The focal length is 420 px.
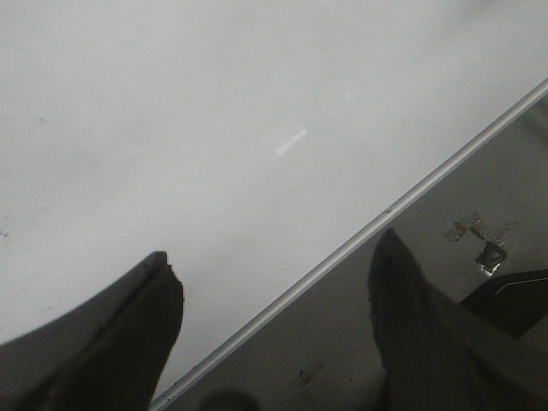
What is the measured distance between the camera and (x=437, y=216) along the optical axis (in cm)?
114.0

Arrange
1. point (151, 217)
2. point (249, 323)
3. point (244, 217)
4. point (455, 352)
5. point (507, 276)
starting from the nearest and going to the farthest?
1. point (455, 352)
2. point (151, 217)
3. point (244, 217)
4. point (249, 323)
5. point (507, 276)

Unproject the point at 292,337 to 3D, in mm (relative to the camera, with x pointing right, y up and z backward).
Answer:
(47, -404, -1125)

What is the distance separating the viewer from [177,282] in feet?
0.374

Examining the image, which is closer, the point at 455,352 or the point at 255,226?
the point at 455,352

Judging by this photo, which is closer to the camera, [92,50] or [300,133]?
[92,50]

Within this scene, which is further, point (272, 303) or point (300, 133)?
point (272, 303)

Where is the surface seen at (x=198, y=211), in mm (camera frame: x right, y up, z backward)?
(-59, -19, -325)

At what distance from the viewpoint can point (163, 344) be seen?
10.3cm

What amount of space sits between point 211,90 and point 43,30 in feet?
0.334

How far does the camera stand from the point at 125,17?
0.243 m

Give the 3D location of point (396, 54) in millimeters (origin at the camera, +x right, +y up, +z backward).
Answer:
(96, 104, -332)

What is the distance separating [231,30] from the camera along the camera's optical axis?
0.272 meters

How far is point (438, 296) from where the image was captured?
8.9cm

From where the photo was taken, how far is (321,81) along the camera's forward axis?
0.316m

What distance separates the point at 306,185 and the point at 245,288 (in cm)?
11.3

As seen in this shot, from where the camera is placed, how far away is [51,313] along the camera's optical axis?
31.0 centimetres

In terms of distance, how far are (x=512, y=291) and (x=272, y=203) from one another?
828mm

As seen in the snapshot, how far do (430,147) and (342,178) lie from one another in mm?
100

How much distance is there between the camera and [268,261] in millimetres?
384

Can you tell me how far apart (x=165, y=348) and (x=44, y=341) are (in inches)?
1.52

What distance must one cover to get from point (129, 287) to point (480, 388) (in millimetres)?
70

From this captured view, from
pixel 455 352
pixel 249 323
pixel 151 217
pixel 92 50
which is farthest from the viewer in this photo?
pixel 249 323
